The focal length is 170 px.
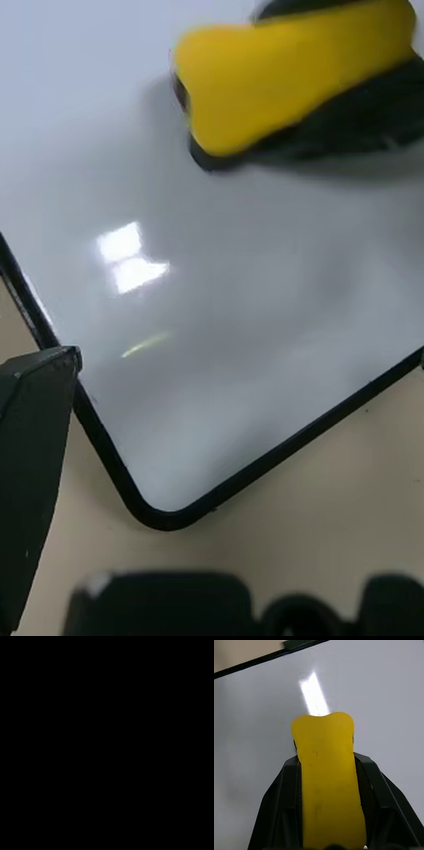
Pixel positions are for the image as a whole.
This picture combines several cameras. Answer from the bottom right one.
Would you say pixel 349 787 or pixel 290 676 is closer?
pixel 349 787

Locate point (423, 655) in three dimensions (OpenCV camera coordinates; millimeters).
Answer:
(78, -67, 133)

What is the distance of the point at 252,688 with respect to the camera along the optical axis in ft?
0.395

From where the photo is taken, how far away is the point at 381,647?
0.132 meters

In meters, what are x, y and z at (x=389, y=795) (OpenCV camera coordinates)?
(0.026, 0.019, 0.065)

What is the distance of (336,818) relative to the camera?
71 millimetres

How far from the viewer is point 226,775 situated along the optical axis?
11.0cm

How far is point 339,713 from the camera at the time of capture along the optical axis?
93mm

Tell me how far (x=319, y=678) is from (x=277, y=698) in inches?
1.32

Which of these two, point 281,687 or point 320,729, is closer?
point 320,729

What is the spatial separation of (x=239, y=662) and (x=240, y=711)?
4.0 cm

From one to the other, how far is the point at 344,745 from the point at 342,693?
5.3 centimetres

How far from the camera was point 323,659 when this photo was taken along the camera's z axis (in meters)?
0.127

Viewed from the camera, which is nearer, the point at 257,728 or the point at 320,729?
the point at 320,729

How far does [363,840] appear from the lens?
0.224 ft

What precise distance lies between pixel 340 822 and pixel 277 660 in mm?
116

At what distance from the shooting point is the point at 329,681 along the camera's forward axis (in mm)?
125
